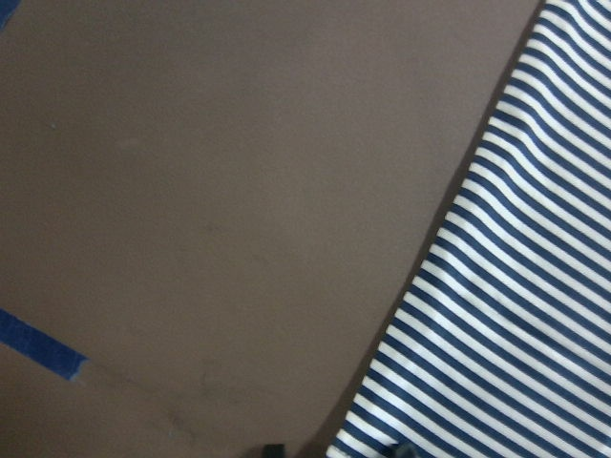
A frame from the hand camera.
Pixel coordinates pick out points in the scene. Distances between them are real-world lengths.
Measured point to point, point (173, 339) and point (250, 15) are 12.2 cm apart.
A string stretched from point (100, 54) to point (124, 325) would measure 10.0 cm.
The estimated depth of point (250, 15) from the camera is 16.5 cm.
